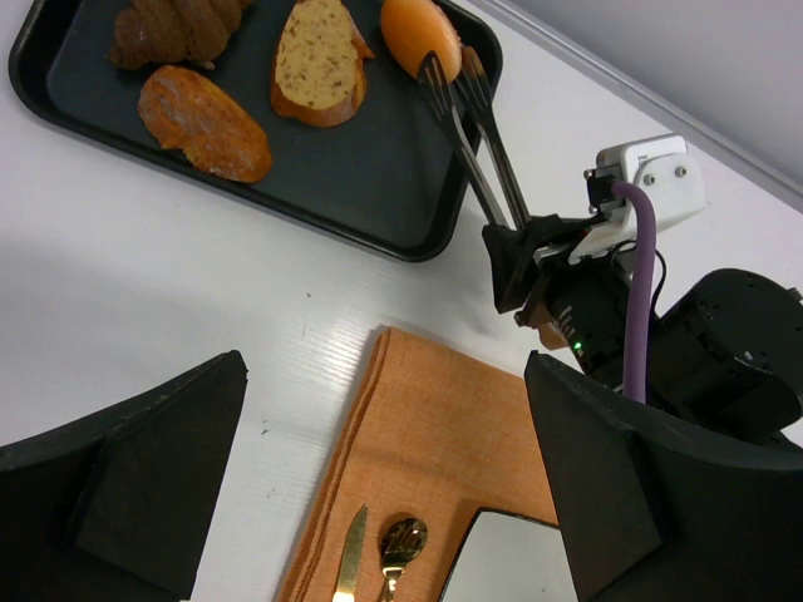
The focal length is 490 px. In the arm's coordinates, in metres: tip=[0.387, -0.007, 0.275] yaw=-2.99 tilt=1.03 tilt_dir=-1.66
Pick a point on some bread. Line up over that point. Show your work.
Bread: pixel (319, 87)
Where the gripper would land: (278, 360)
Offset right in the picture ≈ 0.025 m
Offset up in the picture ≈ 0.221 m
Picture right, in the arm's axes = (cos(yaw), sin(yaw)) = (cos(-2.99), sin(-2.99)) = (-0.989, -0.151)
Picture up, in the arm's axes = (-sin(yaw), cos(yaw)) = (0.151, -0.989)
Move = offset right * picture right + offset up * picture up = 0.025 * (-0.989, -0.151) + 0.221 * (0.151, -0.989) = (0.009, -0.222) m
New position = tip + move = (0.387, -0.007) + (0.009, -0.222) = (0.396, -0.229) m
Distance to move = sqrt(0.009^2 + (-0.222)^2) = 0.222 m
Lined up before the move (within 0.02 m)? 0.222 >= 0.02, so no
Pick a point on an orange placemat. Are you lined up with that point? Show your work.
Orange placemat: pixel (439, 444)
Where the gripper would land: (278, 360)
Offset right in the picture ≈ 0.136 m
Offset up in the picture ≈ -0.074 m
Picture right, in the arm's axes = (cos(yaw), sin(yaw)) = (cos(-2.99), sin(-2.99)) = (-0.989, -0.151)
Picture up, in the arm's axes = (-sin(yaw), cos(yaw)) = (0.151, -0.989)
Move = offset right * picture right + offset up * picture up = 0.136 * (-0.989, -0.151) + (-0.074) * (0.151, -0.989) = (-0.146, 0.053) m
New position = tip + move = (0.387, -0.007) + (-0.146, 0.053) = (0.241, 0.046) m
Distance to move = sqrt((-0.146)^2 + 0.053^2) = 0.155 m
Lined up (within 0.02 m)? 0.155 >= 0.02, so no
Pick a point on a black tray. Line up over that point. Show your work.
Black tray: pixel (378, 181)
Where the gripper would land: (278, 360)
Offset right in the picture ≈ 0.083 m
Offset up in the picture ≈ 0.157 m
Picture right, in the arm's axes = (cos(yaw), sin(yaw)) = (cos(-2.99), sin(-2.99)) = (-0.989, -0.151)
Picture up, in the arm's axes = (-sin(yaw), cos(yaw)) = (0.151, -0.989)
Move = offset right * picture right + offset up * picture up = 0.083 * (-0.989, -0.151) + 0.157 * (0.151, -0.989) = (-0.058, -0.168) m
New position = tip + move = (0.387, -0.007) + (-0.058, -0.168) = (0.329, -0.175) m
Distance to move = sqrt((-0.058)^2 + (-0.168)^2) = 0.178 m
Lined up before the move (within 0.02 m)? 0.178 >= 0.02, so no
